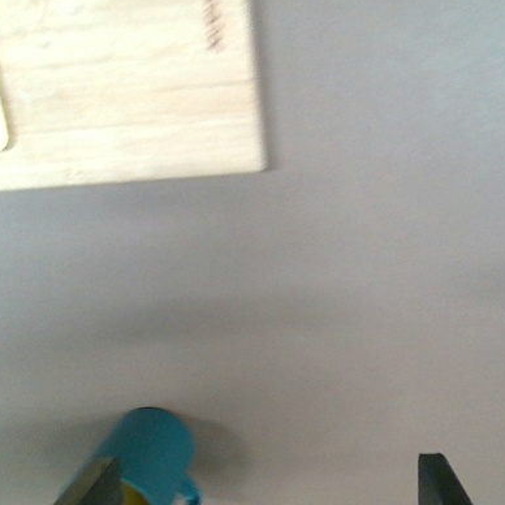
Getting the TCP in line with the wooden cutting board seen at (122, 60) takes 4.5 inches left and 7.4 inches up.
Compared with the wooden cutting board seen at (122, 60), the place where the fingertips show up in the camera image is lower.
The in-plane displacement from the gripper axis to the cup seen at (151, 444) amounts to 4.4 inches left and 4.0 inches down.
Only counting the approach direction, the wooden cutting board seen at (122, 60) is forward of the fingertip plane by 8.1 inches.
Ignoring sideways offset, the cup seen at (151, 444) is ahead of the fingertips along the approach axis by 9.0 inches.
